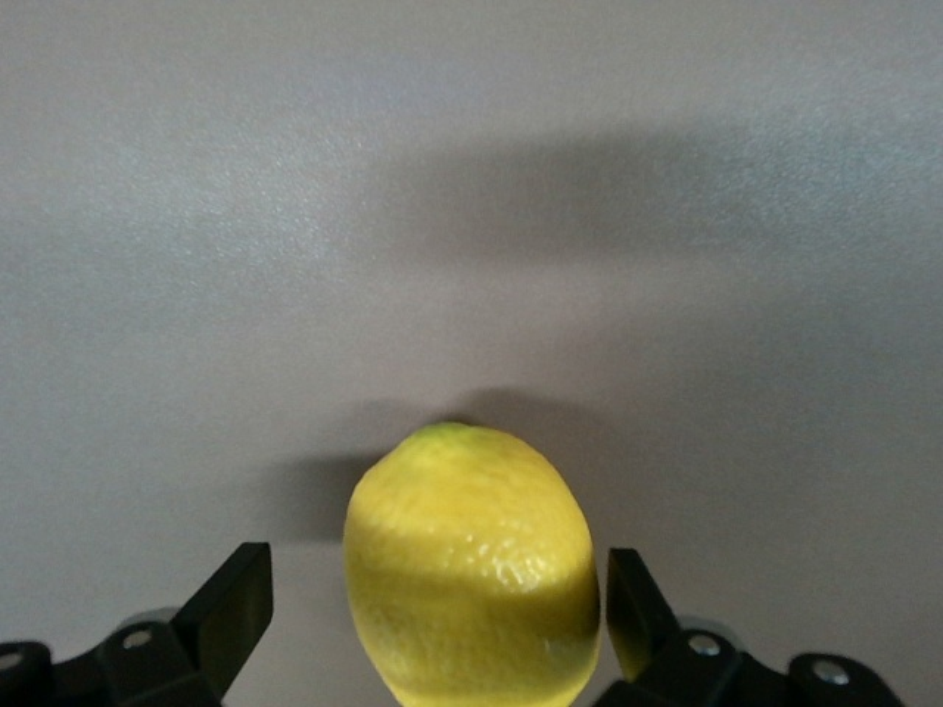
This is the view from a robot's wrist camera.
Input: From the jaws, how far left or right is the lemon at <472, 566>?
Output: Right 10 millimeters
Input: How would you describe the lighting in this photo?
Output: Rather dim, with soft shadows
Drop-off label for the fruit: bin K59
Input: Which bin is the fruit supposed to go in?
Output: The fruit is supposed to go in bin K59.
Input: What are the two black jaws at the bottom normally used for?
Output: Gripping and picking up objects
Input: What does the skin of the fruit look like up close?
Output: It looks slightly bumpy and dimpled, with a few shiny highlights.
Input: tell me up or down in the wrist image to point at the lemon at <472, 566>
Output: Up
